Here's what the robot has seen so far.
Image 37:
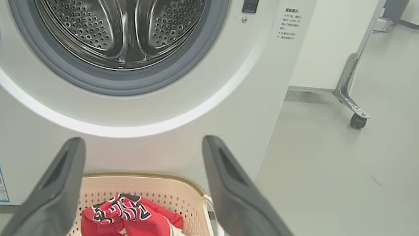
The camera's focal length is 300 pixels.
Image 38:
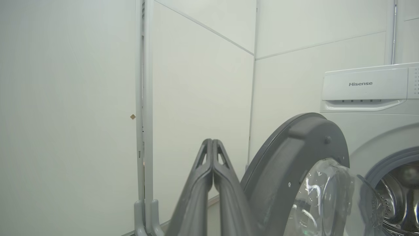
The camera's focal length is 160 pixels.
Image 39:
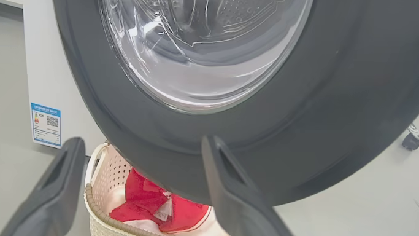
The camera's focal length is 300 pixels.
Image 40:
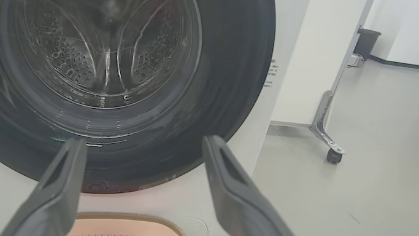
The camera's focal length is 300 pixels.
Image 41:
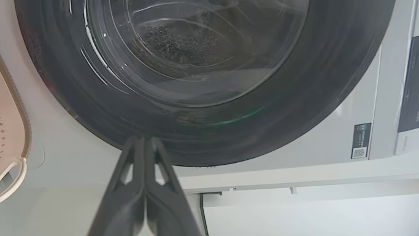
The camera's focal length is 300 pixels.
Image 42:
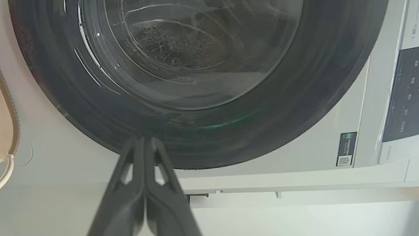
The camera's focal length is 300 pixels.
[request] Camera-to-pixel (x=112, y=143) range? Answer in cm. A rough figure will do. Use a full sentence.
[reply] Pixel (x=112, y=143) lies at roughly 44 cm from the camera.
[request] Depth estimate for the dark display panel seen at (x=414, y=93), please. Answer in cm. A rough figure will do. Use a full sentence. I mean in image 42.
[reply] Along the camera's viewing axis, the dark display panel seen at (x=414, y=93) is 44 cm out.
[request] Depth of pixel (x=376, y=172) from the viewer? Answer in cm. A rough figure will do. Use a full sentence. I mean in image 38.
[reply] The camera's distance to pixel (x=376, y=172) comes out to 41 cm.
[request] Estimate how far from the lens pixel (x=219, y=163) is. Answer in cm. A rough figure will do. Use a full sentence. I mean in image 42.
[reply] Pixel (x=219, y=163) appears at a camera distance of 46 cm.
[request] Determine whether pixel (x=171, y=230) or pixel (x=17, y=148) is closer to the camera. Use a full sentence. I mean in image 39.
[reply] Looking at pixel (x=171, y=230) and pixel (x=17, y=148), the camera sits closer to pixel (x=171, y=230).
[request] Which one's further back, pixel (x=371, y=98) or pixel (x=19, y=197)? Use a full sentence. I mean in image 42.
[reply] When pixel (x=371, y=98) and pixel (x=19, y=197) are compared by camera distance, the farther is pixel (x=19, y=197).
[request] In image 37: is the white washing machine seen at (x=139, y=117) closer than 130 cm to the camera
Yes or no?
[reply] yes
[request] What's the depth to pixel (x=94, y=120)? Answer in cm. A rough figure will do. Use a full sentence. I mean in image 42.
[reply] The estimated depth of pixel (x=94, y=120) from the camera is 43 cm.
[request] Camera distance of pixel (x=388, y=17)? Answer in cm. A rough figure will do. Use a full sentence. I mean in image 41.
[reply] Pixel (x=388, y=17) lies at roughly 38 cm from the camera.
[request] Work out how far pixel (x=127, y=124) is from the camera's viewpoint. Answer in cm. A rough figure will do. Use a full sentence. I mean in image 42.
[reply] Judging by eye, pixel (x=127, y=124) is 44 cm from the camera.
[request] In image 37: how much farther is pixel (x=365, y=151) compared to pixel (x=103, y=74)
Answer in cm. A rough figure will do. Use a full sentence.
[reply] Relative to the camera, pixel (x=365, y=151) is deeper than pixel (x=103, y=74) by 57 cm.
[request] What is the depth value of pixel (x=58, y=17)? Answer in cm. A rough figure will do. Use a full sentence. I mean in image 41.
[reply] The z-distance from the camera to pixel (x=58, y=17) is 36 cm.
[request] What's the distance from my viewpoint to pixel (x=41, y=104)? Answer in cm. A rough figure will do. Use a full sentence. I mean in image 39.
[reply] Pixel (x=41, y=104) appears at a camera distance of 57 cm.
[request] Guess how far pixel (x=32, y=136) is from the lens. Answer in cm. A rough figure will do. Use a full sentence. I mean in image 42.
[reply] The camera's distance to pixel (x=32, y=136) comes out to 48 cm.
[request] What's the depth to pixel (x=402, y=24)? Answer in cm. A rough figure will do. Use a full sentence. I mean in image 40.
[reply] The range from the camera to pixel (x=402, y=24) is 286 cm.
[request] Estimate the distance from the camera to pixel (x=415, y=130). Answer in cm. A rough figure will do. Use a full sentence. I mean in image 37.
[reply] Pixel (x=415, y=130) is at a depth of 123 cm.
